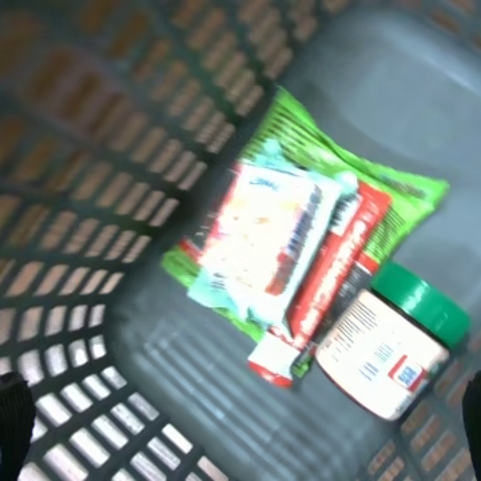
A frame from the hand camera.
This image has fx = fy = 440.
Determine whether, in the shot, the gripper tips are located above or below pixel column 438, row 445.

Above

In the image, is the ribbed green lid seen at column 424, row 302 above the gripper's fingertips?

Yes

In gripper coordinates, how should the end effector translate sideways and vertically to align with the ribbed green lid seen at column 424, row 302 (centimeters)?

10.3 cm to the right, 7.3 cm down

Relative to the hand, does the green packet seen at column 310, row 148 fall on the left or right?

Right

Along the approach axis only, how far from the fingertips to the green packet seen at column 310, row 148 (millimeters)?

248 mm

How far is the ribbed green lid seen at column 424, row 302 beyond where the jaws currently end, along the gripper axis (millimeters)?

144 mm

